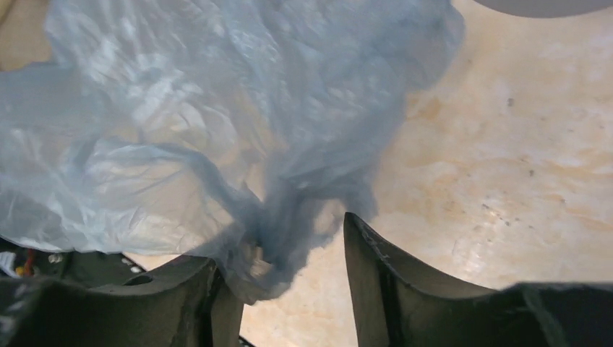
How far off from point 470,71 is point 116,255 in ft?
1.398

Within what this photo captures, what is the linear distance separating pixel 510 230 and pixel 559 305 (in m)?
0.249

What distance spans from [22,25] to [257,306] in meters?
0.499

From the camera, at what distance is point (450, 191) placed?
0.254 meters

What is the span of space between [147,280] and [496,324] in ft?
0.232

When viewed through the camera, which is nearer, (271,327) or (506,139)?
(506,139)

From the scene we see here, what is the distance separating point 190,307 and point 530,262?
263 mm

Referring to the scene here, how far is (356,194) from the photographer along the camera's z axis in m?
0.277

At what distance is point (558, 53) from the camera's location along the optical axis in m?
0.228

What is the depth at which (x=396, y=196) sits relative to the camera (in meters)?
0.269

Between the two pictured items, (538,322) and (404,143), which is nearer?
(538,322)

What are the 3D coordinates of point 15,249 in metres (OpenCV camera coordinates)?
(-0.393, 0.100, 0.417)

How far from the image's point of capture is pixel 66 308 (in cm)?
3.5

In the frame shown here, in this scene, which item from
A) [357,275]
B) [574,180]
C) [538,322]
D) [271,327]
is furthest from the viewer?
[271,327]

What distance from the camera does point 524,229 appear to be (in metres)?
0.237

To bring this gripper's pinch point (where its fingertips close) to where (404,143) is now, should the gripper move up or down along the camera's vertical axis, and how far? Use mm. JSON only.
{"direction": "up", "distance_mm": 48}

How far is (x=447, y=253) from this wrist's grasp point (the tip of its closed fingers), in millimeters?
167

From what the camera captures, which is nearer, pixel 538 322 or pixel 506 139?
pixel 538 322

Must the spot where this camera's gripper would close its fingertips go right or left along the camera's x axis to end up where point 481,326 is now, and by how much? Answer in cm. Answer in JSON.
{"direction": "right", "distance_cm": 2.7}

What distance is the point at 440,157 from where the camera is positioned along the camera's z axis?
25.6 cm

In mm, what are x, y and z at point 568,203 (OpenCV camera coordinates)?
(193, 21, 228)

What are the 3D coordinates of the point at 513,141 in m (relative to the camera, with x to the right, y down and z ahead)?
(0.160, -0.027, 0.239)

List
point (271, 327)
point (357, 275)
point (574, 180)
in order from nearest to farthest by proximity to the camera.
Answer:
1. point (357, 275)
2. point (574, 180)
3. point (271, 327)

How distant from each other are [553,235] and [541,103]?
0.327 ft

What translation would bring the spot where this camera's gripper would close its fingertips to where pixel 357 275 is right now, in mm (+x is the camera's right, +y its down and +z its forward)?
(22, 16, -35)

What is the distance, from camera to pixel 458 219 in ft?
0.829

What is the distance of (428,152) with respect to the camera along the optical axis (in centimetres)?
26.0
